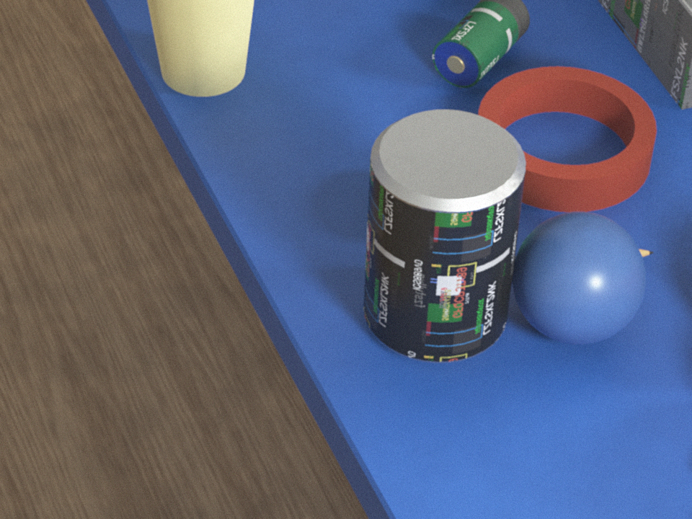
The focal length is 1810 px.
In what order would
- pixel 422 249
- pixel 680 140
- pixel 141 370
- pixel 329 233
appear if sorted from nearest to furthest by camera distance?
pixel 422 249 → pixel 329 233 → pixel 680 140 → pixel 141 370

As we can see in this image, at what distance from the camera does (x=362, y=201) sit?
1.00 m

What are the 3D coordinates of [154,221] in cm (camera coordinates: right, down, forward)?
(-20.9, -4.1, 198.4)

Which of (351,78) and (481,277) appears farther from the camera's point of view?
(351,78)

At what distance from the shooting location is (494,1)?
1.08 metres

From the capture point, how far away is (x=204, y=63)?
1043 mm

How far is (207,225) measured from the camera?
6.499ft

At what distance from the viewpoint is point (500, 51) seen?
1.07 m

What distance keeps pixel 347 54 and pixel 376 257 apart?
0.25 meters

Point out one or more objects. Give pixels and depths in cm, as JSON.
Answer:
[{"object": "can", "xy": [442, 234], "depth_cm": 84.7}, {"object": "ball", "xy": [579, 277], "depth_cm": 87.9}]

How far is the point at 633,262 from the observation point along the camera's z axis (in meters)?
0.89

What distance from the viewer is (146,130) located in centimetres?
209.7

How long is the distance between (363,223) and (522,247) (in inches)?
4.50

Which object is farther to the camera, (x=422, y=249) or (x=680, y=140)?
(x=680, y=140)

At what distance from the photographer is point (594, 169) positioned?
988 millimetres

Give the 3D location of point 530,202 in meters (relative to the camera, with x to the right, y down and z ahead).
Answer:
(0.102, -0.031, 1.000)

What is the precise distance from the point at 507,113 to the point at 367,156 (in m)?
0.09

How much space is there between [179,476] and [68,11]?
765 millimetres
